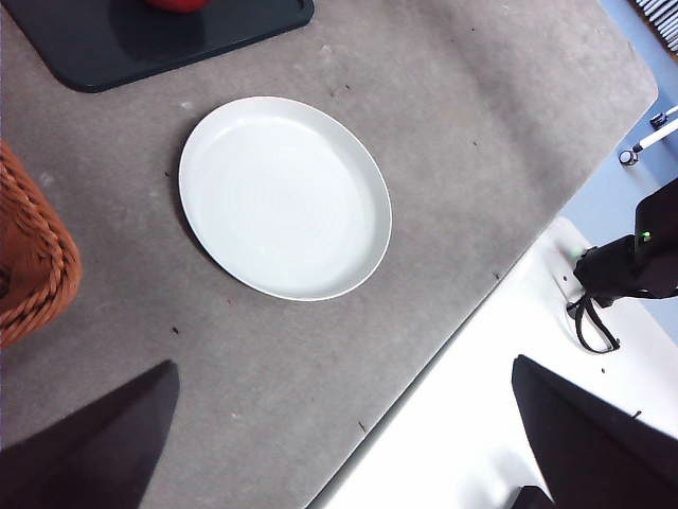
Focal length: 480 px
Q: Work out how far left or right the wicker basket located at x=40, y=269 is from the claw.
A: 17.0 cm left
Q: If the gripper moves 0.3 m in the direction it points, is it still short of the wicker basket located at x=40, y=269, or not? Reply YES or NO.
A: NO
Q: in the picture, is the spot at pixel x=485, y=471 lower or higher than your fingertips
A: lower
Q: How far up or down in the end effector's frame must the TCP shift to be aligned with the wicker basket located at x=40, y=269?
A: 3.0 cm down
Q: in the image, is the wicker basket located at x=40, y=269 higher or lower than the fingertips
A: higher
